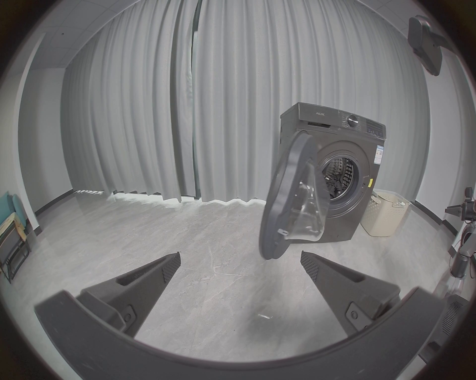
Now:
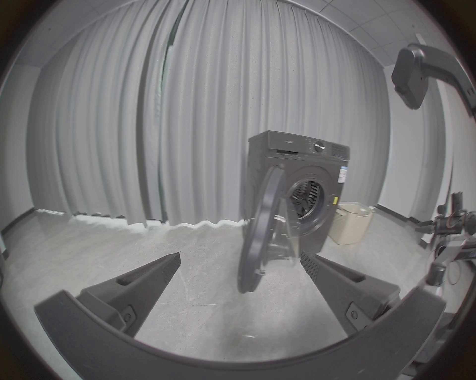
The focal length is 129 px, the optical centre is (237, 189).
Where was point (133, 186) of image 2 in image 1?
[169, 163]
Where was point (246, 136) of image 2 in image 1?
[278, 113]
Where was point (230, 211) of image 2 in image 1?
[261, 190]
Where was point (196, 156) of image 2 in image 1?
[228, 135]
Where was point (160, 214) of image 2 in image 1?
[194, 191]
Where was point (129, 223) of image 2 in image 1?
[164, 198]
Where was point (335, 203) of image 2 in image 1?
[369, 186]
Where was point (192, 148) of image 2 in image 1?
[224, 127]
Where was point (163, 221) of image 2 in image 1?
[196, 197]
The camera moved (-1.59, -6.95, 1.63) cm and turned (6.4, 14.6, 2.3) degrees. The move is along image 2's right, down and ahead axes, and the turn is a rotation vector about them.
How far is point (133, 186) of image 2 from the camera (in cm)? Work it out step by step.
Same point in image 1: (169, 163)
Lens distortion: too large to triangulate
Depth by eye ≈ 89.9 cm
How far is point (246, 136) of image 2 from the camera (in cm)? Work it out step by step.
Same point in image 1: (278, 113)
Lens distortion: too large to triangulate
Depth by eye ≈ 105.2 cm
